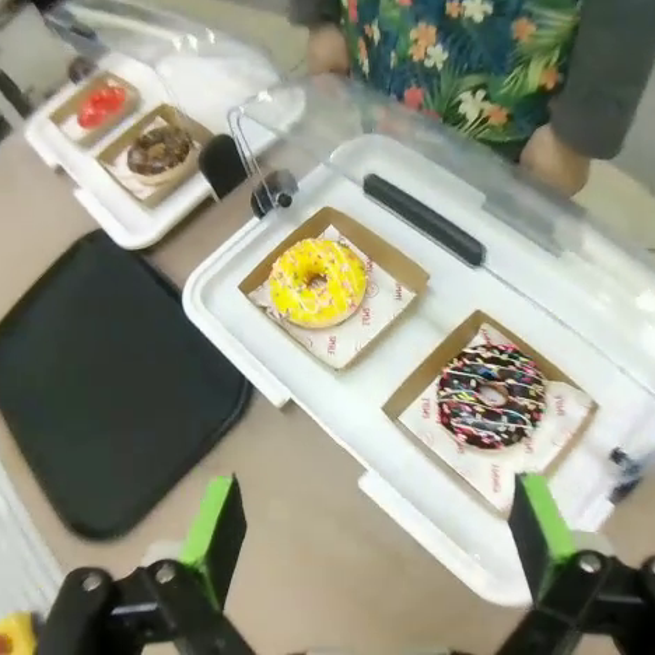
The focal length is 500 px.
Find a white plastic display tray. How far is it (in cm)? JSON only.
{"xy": [430, 501], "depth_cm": 40.6}
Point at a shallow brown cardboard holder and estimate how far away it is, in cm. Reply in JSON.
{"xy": [386, 256], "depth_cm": 48.9}
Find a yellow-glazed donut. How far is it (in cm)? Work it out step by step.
Position in the image: (318, 277)
Endpoints: (270, 284), (365, 284)
Apparent size = 365 − 270 = 95 px
Actual size ≈ 9.1 cm
Depth = focal length × actual size / apparent size = 500 × 9.1 / 95 = 47.9 cm
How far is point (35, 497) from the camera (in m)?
0.457
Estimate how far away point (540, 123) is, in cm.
54.8
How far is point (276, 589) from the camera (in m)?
0.396
